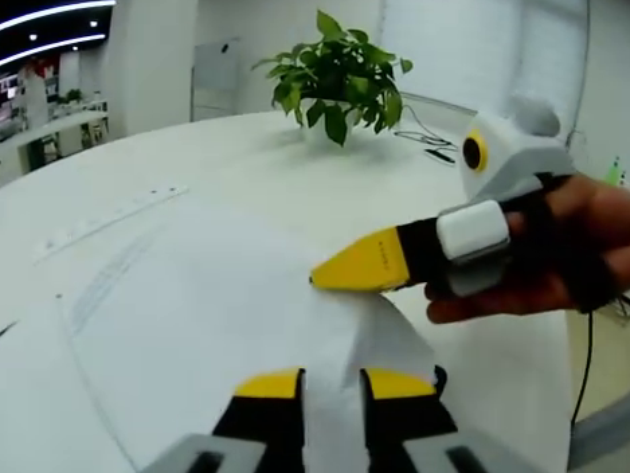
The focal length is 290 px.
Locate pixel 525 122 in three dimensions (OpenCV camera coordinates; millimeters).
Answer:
(134, -74, 134)

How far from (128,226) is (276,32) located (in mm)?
2878

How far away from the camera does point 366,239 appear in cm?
13.4

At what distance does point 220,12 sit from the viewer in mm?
2547

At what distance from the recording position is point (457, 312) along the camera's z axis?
143 millimetres

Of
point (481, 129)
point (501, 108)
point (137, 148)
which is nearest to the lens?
point (481, 129)

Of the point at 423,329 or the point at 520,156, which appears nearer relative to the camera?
the point at 520,156

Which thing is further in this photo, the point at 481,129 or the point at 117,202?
the point at 117,202

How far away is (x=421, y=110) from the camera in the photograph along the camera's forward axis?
199.4cm

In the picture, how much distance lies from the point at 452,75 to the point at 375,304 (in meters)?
2.273

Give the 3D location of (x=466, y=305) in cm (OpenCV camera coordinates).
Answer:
(8.5, 3.9, 14.1)

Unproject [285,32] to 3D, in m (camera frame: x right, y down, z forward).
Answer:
(-0.327, -2.022, 2.284)

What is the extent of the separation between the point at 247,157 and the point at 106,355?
0.510 meters

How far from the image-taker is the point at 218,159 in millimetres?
580

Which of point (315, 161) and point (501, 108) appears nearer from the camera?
point (315, 161)

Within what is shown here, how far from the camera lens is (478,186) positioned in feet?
0.543

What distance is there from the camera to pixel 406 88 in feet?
6.492

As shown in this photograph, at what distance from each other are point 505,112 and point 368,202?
1987 mm

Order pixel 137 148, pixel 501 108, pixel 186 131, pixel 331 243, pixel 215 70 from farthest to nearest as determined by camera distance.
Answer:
1. pixel 215 70
2. pixel 501 108
3. pixel 186 131
4. pixel 137 148
5. pixel 331 243

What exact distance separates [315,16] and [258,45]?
0.723 metres

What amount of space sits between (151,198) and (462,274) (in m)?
0.443

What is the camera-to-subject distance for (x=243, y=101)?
9.452 ft

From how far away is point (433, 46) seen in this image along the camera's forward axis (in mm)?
1704
